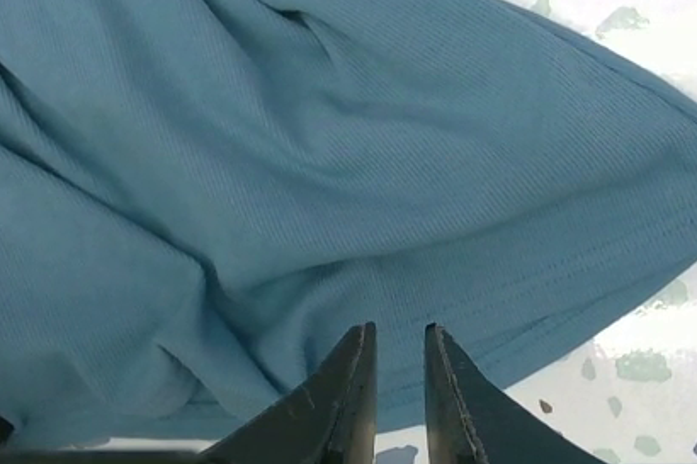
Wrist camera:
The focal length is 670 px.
**Question:** In order to align with the teal cloth located at (x=170, y=150), should the arm translate left or right?
**Answer:** Left.

**Question:** Ignoring left-right and up-down, how far ahead of the fingers along the gripper's pointing direction is the teal cloth located at (x=170, y=150), in cm?
**Answer:** Around 8.8 centimetres.

